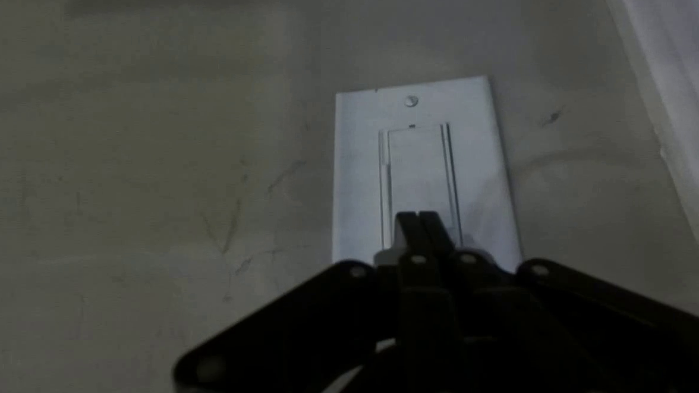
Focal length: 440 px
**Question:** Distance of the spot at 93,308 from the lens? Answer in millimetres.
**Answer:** I'd estimate 213mm.

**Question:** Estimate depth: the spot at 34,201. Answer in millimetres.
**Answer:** Roughly 246mm from the viewpoint.

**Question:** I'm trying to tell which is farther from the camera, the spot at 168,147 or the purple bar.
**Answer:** I can't answer that: there isn't a purple bar in the photo.

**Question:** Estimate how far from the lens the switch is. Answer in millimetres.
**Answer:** It's roughly 211mm from the lens.

